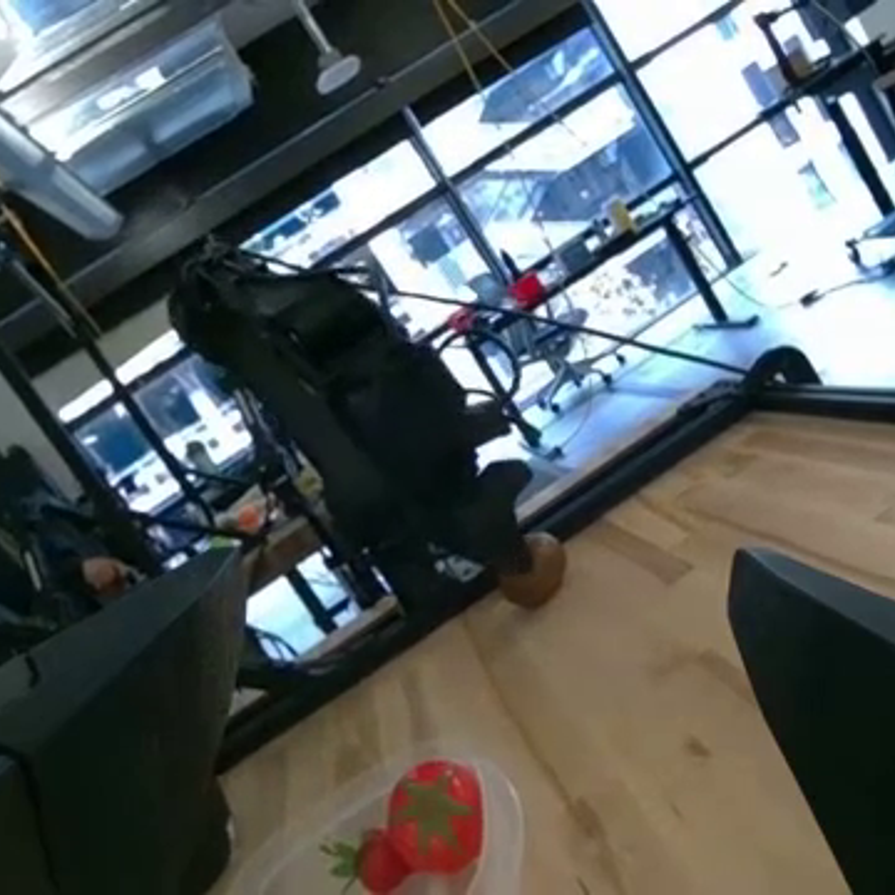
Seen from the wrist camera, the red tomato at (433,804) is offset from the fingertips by 11 millimetres left.
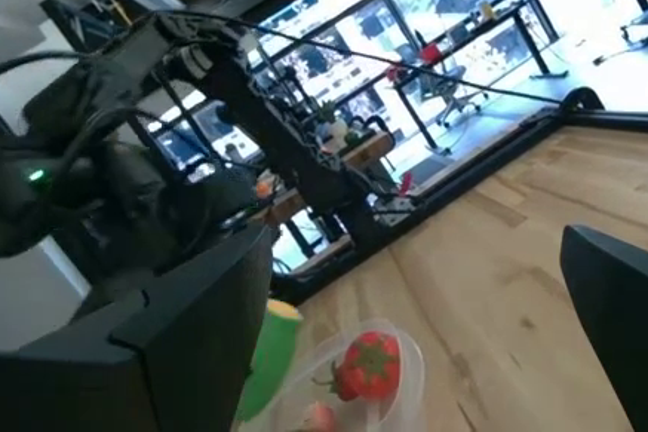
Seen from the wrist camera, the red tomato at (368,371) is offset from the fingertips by 25 millimetres left.
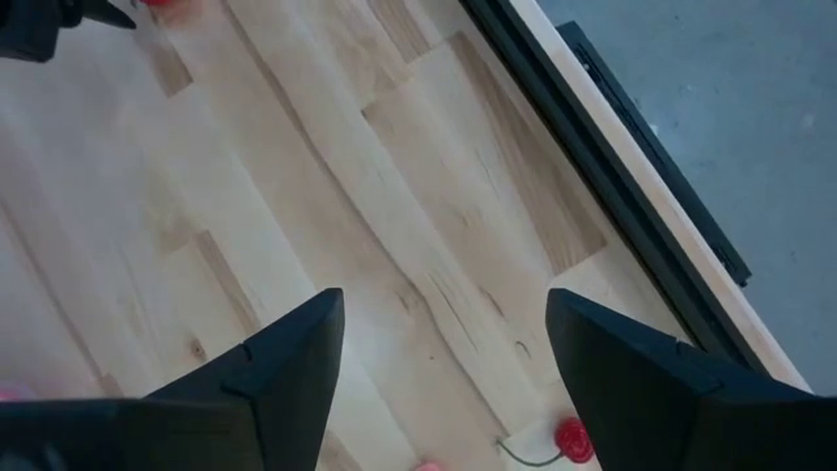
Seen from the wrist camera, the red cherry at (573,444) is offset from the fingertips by 86 millimetres right.
